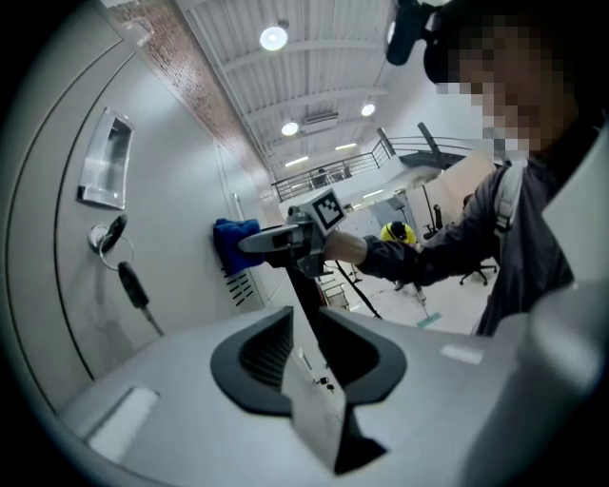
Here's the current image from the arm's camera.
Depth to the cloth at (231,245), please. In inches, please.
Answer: 7.6 in
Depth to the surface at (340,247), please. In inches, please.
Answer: 10.9 in
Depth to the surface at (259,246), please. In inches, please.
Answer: 8.2 in
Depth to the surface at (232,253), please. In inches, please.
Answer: 7.7 in
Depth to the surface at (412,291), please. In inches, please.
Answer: 89.0 in
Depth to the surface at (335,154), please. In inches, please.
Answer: 195.5 in
